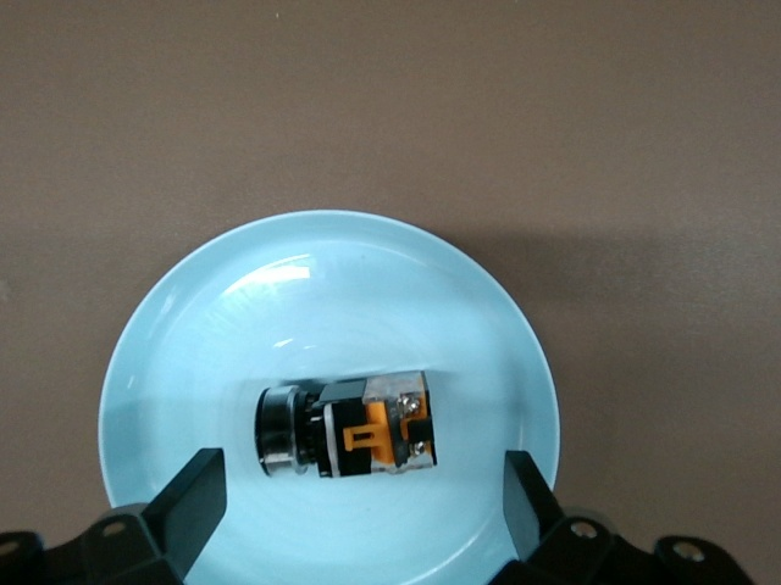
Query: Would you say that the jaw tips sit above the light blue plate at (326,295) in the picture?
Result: No
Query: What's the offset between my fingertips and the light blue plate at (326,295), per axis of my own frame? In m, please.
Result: Left by 0.018m, up by 0.060m, forward by 0.038m
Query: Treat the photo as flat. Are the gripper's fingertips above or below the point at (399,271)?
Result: Below
